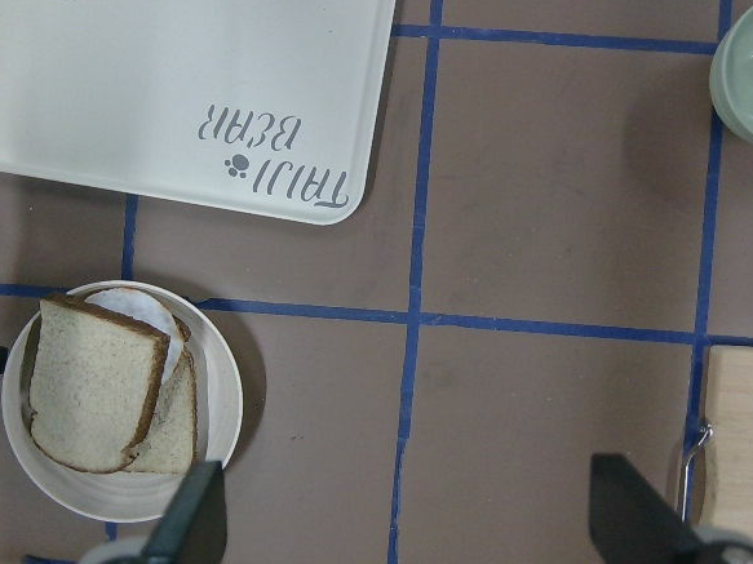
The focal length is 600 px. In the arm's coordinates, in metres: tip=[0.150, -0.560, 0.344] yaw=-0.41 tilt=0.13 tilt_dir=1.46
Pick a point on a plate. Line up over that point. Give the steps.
Plate: at (122, 498)
Spot straight below the gripper: (391, 335)
Gap right in the picture: about -0.230 m
Gap up in the picture: about -0.136 m
Picture right, in the arm's axes = (cos(yaw), sin(yaw)) = (cos(-0.41), sin(-0.41)) = (0.917, -0.399)
Picture up, in the arm's axes = (-sin(yaw), cos(yaw)) = (0.399, 0.917)
Move = gap right * picture right + gap up * picture up = -0.230 * (0.917, -0.399) + (-0.136) * (0.399, 0.917) = (-0.265, -0.033) m
Goal = tip + move = (0.150, -0.560) + (-0.265, -0.033) = (-0.115, -0.593) m
Distance to move = sqrt((-0.265)^2 + (-0.033)^2) = 0.267 m
Lined up before the move (within 0.02 m)? 0.267 >= 0.02, so no
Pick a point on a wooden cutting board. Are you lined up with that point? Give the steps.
Wooden cutting board: at (736, 405)
Spot straight below the gripper: (391, 335)
Gap right in the picture: about 0.279 m
Gap up in the picture: about -0.058 m
Picture right, in the arm's axes = (cos(yaw), sin(yaw)) = (cos(-0.41), sin(-0.41)) = (0.917, -0.399)
Picture up, in the arm's axes = (-sin(yaw), cos(yaw)) = (0.399, 0.917)
Move = gap right * picture right + gap up * picture up = 0.279 * (0.917, -0.399) + (-0.058) * (0.399, 0.917) = (0.233, -0.165) m
Goal = tip + move = (0.150, -0.560) + (0.233, -0.165) = (0.383, -0.725) m
Distance to move = sqrt(0.233^2 + (-0.165)^2) = 0.286 m
Lined up (within 0.02 m)? 0.286 >= 0.02, so no
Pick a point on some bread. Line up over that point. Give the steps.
Bread: at (100, 358)
Spot straight below the gripper: (391, 335)
Gap right in the picture: about -0.227 m
Gap up in the picture: about -0.010 m
Picture right, in the arm's axes = (cos(yaw), sin(yaw)) = (cos(-0.41), sin(-0.41)) = (0.917, -0.399)
Picture up, in the arm's axes = (-sin(yaw), cos(yaw)) = (0.399, 0.917)
Move = gap right * picture right + gap up * picture up = -0.227 * (0.917, -0.399) + (-0.010) * (0.399, 0.917) = (-0.212, 0.081) m
Goal = tip + move = (0.150, -0.560) + (-0.212, 0.081) = (-0.062, -0.479) m
Distance to move = sqrt((-0.212)^2 + 0.081^2) = 0.227 m
Lined up before the move (within 0.02 m)? 0.227 >= 0.02, so no
